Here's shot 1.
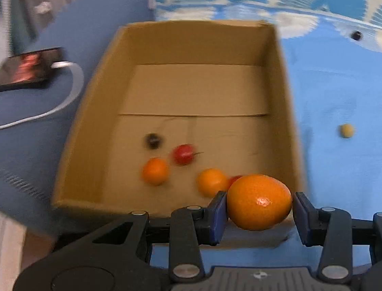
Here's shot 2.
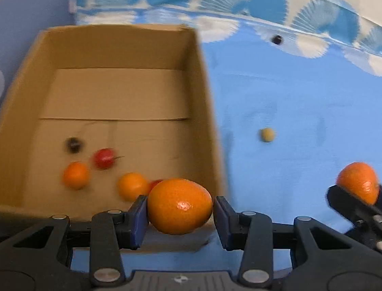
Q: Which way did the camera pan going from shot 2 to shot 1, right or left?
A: left
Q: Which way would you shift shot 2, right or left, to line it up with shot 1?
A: right
